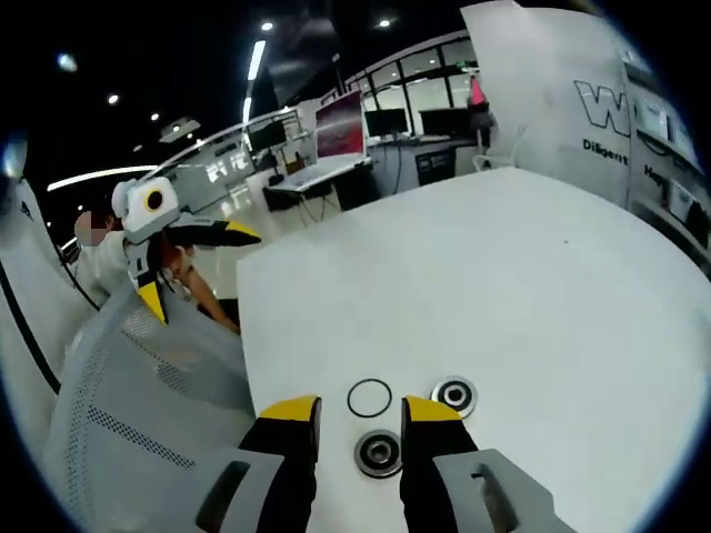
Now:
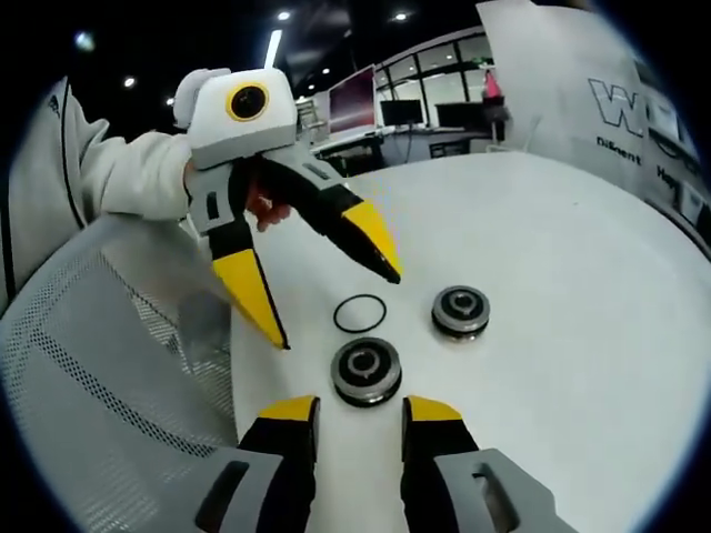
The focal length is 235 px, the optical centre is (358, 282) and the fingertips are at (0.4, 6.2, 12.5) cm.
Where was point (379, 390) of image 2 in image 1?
[391, 471]
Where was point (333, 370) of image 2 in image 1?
[355, 455]
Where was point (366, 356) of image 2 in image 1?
[380, 449]
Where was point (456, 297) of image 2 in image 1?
[449, 390]
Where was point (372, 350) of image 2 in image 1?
[385, 442]
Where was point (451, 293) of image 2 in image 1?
[445, 387]
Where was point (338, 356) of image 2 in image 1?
[358, 446]
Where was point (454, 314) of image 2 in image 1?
[450, 406]
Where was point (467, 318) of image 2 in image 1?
[458, 408]
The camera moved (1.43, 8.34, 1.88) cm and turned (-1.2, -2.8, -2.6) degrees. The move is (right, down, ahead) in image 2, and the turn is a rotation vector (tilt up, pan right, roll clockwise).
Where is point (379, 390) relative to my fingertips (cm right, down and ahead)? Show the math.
In image 1: (391, 471)
Lens distortion: too large to triangulate
Estimated depth ≈ 11.8 cm
Right of the camera ≈ 1.1 cm
Down from the camera ≈ 5.9 cm
Offset = (right, down, depth) - fingertips = (1.1, 5.9, 11.8) - (0.4, 6.2, 12.5) = (0.7, -0.3, -0.7) cm
Is that point where the fingertips would close? yes
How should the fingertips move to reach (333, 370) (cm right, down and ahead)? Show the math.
In image 1: (355, 455)
Lens distortion: too large to triangulate
Estimated depth ≈ 13.3 cm
Right of the camera ≈ -1.5 cm
Down from the camera ≈ 5.3 cm
Offset = (right, down, depth) - fingertips = (-1.5, 5.3, 13.3) - (0.4, 6.2, 12.5) = (-1.9, -0.9, 0.8) cm
Is that point where the fingertips would close? maybe
